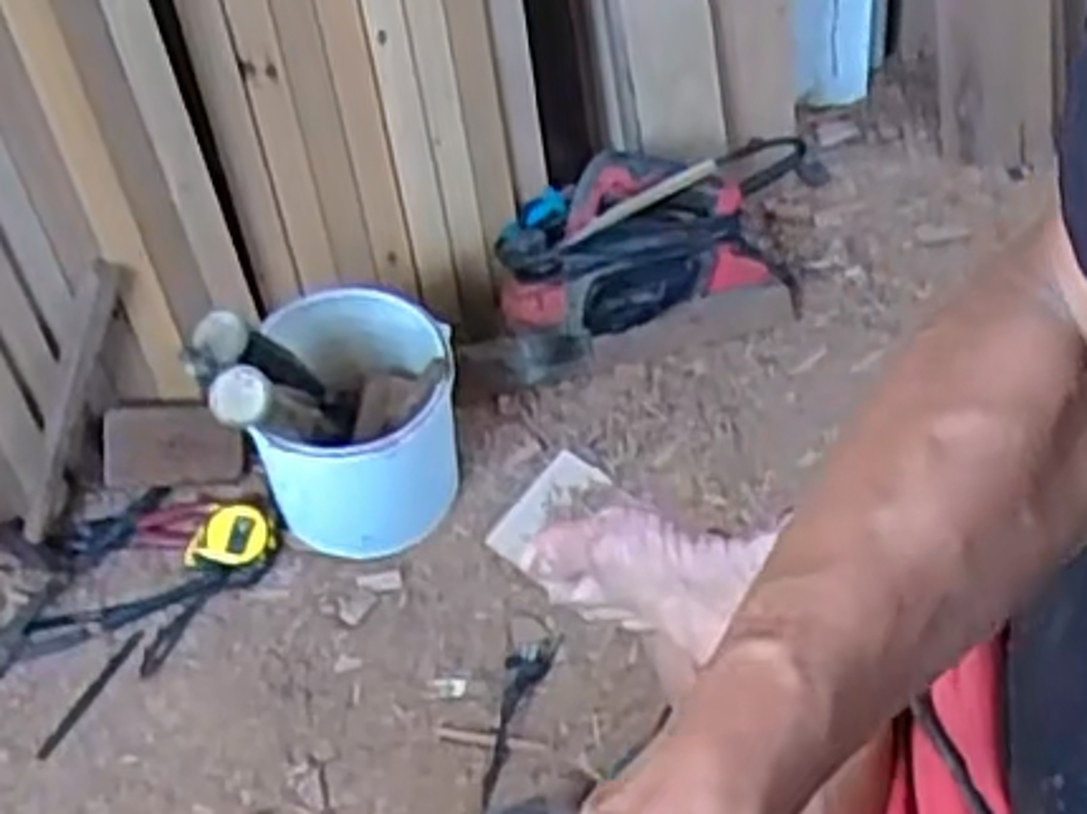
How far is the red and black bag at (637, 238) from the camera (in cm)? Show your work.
Edge pixels: (499, 304), (798, 280)
Physical size: about 29.9 cm
Size in the image = sqrt((798 - 499)^2 + (304 - 280)^2) = 300 px
Focal length: about 1470 px
Depth = focal length * physical size / size in the image = 1470 * 29.9 / 300 = 146.5 cm
